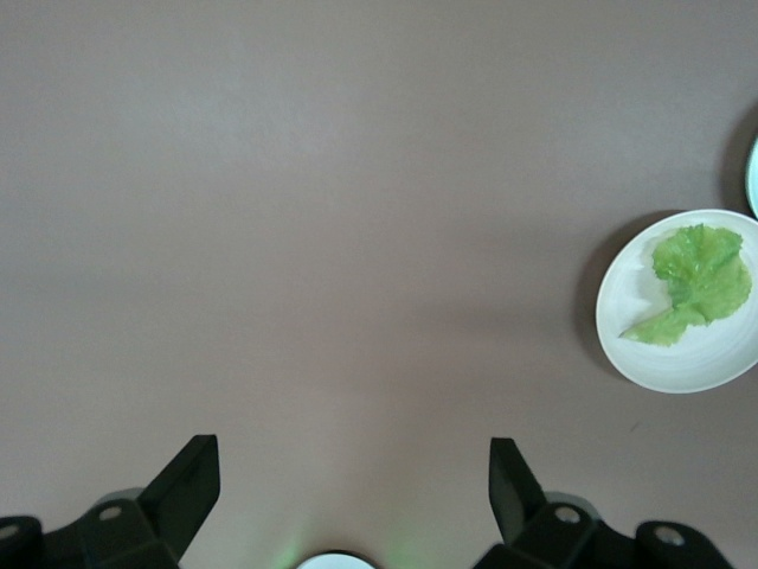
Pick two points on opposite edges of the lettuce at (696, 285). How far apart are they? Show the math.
Real size ≈ 14.4 cm
Edge pixels: (675, 343), (718, 228)
Size in the image = √((718 - 675)² + (343 - 228)²) = 123 px
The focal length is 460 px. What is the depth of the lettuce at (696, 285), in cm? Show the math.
Distance from the camera = focal length × real size / size in the image = 460 × 14.4 / 123 = 53.9 cm
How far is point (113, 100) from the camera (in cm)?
52.9
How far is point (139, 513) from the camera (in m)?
0.107
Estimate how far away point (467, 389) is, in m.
0.605
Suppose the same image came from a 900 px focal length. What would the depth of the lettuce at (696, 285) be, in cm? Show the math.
Distance from the camera = focal length × real size / size in the image = 900 × 14.4 / 123 = 105.4 cm
